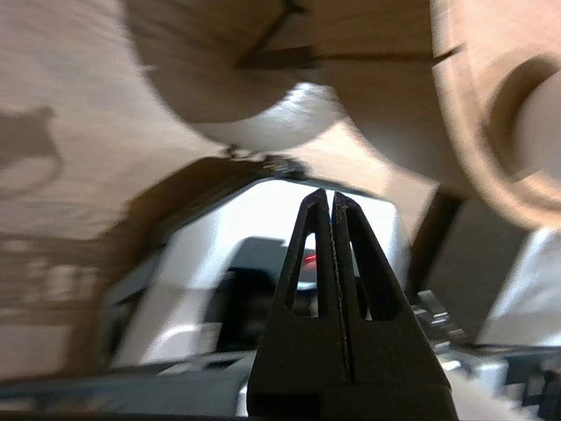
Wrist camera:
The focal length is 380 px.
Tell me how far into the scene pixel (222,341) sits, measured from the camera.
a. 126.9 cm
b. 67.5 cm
b
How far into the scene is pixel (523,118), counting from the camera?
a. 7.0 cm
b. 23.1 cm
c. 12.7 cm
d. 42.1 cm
b
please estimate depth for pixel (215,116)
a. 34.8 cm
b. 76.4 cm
b
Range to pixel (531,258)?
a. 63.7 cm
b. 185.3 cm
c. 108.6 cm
a
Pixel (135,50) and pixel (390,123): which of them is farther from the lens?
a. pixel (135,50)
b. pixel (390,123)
a
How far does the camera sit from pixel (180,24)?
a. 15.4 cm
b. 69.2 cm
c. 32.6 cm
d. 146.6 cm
b
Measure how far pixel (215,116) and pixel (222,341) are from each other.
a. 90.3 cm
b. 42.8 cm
b
